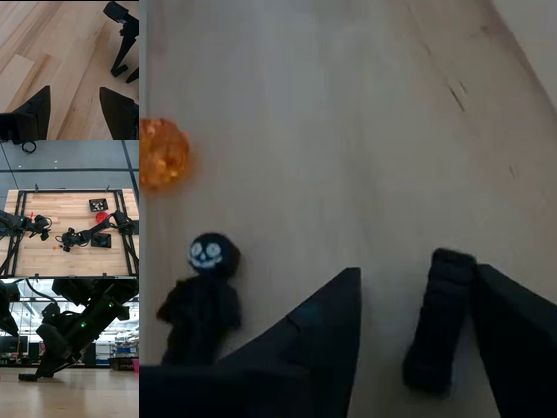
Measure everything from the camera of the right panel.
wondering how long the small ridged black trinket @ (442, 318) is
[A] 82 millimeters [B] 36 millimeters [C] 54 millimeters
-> B
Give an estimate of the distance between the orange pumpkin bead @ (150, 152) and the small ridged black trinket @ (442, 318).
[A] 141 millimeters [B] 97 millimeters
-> B
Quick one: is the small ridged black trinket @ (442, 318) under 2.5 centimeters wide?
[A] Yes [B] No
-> A
